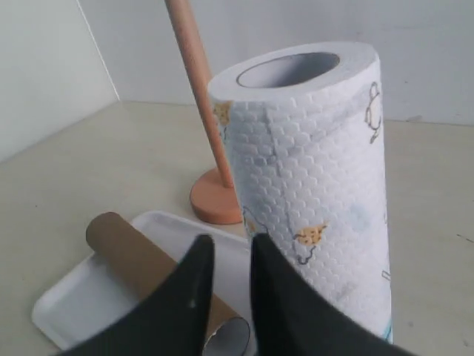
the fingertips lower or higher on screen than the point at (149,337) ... higher
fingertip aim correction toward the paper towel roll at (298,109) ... right: 27mm, then up: 40mm
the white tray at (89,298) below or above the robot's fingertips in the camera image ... below
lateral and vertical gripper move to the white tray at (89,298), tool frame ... left: 160mm, then down: 215mm
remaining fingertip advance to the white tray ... 234mm
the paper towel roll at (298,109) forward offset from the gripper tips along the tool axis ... 46mm
